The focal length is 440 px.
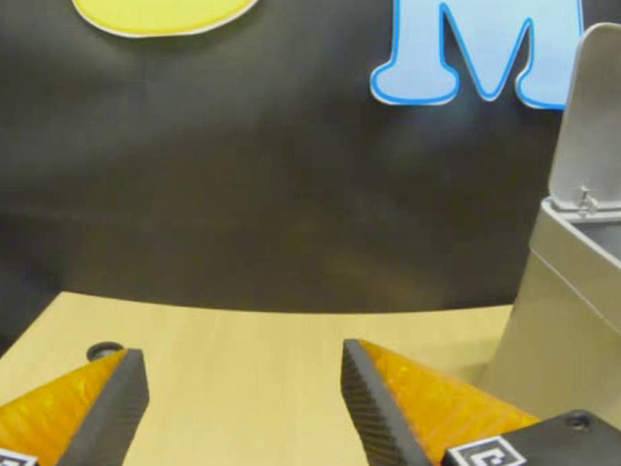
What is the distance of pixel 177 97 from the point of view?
0.540 meters

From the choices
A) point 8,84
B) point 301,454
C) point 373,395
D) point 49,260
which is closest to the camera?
point 373,395

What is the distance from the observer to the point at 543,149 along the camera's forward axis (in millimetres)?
616

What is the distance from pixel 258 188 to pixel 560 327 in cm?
44.0

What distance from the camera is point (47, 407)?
0.309 feet

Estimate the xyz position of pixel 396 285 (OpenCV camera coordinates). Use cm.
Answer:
(14.0, 9.9, 69.0)

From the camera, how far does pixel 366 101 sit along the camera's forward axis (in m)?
0.566

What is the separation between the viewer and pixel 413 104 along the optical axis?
1.854 ft

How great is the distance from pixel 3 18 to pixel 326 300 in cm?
72.7

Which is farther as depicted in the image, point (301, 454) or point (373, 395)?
point (301, 454)

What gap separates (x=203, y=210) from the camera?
610 mm

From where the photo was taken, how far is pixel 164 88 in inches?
20.98

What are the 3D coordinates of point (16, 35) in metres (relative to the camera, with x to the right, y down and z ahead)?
(-0.434, -0.324, 0.469)

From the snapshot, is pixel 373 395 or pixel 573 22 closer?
pixel 373 395

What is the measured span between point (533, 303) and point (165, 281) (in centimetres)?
52.3

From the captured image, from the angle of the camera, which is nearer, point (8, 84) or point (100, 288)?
point (8, 84)

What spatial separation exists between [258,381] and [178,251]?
0.252 metres

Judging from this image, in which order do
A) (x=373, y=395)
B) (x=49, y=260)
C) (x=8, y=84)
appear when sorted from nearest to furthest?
(x=373, y=395) < (x=8, y=84) < (x=49, y=260)

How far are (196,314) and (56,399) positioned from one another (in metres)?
0.587

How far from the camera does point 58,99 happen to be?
1.702 feet

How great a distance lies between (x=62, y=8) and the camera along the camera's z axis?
465 mm

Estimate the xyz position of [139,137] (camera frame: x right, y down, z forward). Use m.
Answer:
(-0.239, -0.150, 0.556)

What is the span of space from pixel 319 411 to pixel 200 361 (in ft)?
0.599
